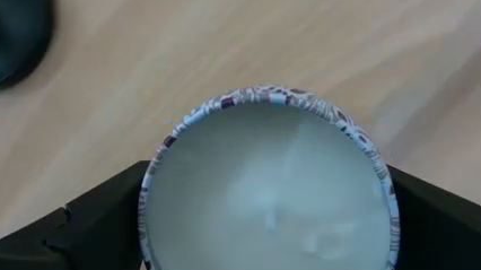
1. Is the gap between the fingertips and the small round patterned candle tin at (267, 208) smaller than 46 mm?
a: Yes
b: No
a
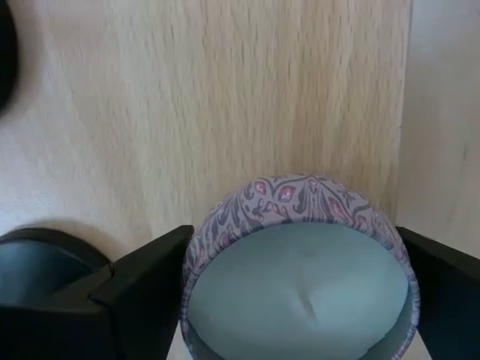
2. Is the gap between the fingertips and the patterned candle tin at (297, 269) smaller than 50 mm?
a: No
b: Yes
b
